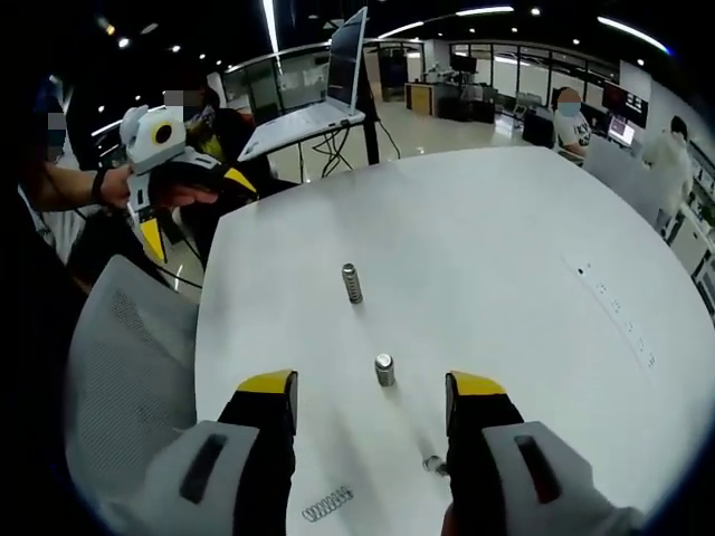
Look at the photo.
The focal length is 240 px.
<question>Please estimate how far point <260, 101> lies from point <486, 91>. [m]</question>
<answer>5.253</answer>
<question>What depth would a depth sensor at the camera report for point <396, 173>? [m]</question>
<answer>0.515</answer>
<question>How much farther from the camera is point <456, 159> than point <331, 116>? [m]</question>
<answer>0.139</answer>
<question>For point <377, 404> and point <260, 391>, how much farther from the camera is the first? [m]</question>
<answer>0.117</answer>
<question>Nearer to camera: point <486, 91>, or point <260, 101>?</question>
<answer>point <486, 91></answer>
